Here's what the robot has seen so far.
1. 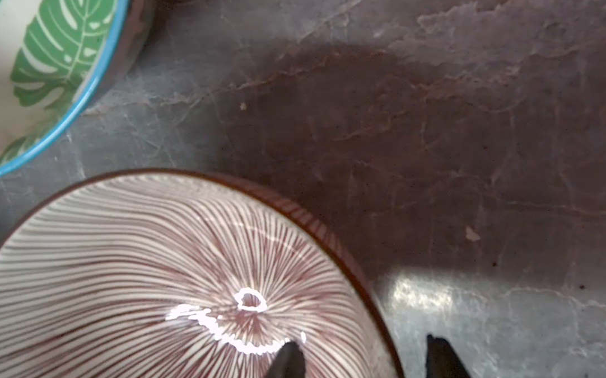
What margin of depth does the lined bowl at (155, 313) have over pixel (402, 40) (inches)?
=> 1.0
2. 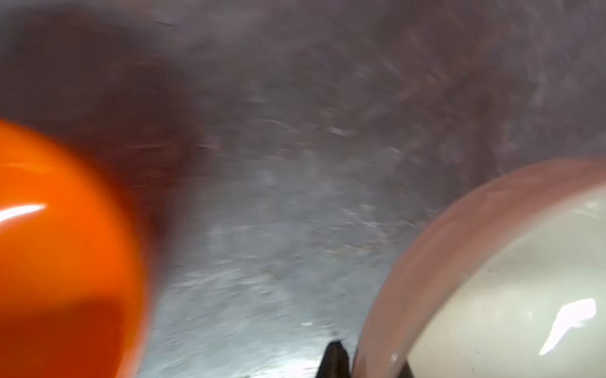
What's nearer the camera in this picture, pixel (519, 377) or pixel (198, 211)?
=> pixel (519, 377)
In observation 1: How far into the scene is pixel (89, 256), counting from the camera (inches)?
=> 5.1
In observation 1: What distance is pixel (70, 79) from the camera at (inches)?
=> 5.8
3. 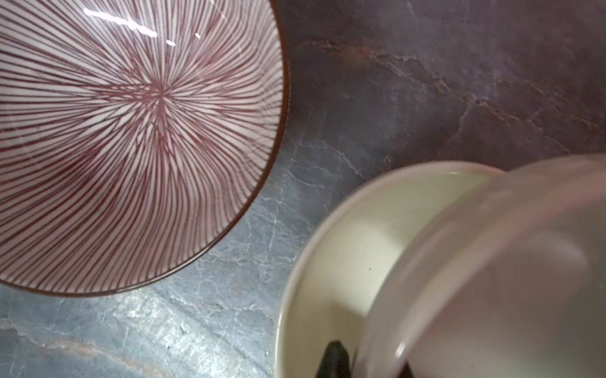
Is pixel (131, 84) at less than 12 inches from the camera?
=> yes
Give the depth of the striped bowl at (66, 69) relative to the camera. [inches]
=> 5.9
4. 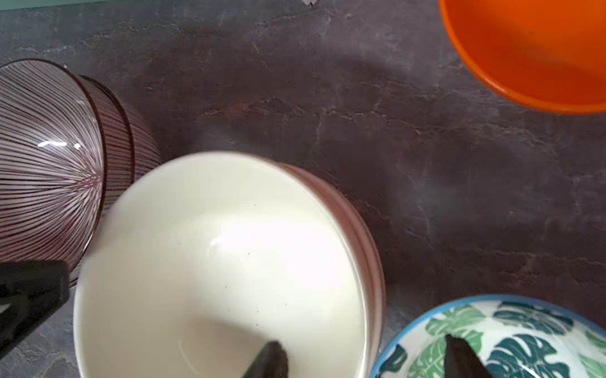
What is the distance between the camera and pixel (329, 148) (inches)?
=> 9.0
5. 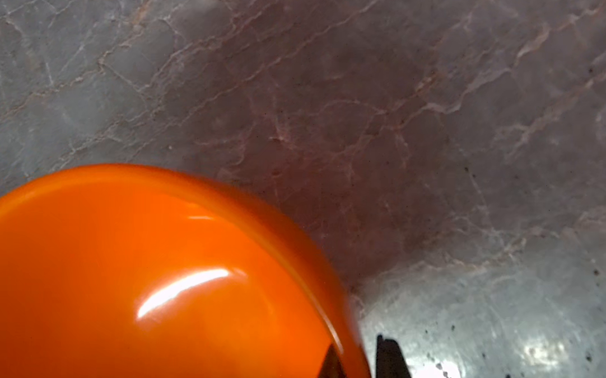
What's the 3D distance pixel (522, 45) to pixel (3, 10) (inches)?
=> 8.5
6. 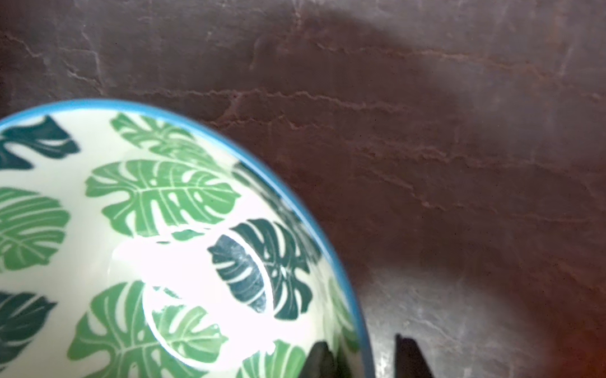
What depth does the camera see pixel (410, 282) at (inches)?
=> 5.2
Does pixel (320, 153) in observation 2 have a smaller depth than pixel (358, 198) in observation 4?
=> yes
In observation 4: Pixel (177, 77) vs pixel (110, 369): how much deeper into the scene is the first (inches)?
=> 4.0
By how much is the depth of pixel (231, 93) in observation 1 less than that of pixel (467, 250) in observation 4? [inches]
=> 2.2
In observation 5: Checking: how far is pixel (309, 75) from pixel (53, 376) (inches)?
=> 4.7
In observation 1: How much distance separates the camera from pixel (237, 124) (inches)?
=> 5.6
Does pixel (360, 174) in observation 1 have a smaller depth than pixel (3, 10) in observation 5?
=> yes
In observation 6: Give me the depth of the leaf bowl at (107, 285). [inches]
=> 5.6
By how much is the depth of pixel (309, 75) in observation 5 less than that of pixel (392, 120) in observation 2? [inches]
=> 1.5
